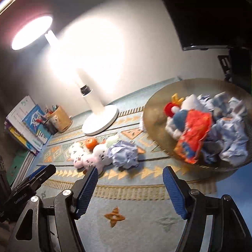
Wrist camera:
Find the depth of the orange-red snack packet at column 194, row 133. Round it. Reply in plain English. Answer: About 16 cm from the camera.
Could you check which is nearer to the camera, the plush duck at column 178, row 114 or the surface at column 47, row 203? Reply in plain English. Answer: The surface at column 47, row 203, by the look of it.
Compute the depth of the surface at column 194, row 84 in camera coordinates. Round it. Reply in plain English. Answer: 28 cm, roughly.
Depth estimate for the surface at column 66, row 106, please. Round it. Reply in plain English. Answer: It's roughly 59 cm from the lens.
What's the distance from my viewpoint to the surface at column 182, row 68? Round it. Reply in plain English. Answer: 36 cm, roughly.
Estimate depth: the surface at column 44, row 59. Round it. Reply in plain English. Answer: 40 cm from the camera.
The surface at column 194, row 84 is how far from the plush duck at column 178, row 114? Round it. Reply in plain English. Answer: 17 cm or so.
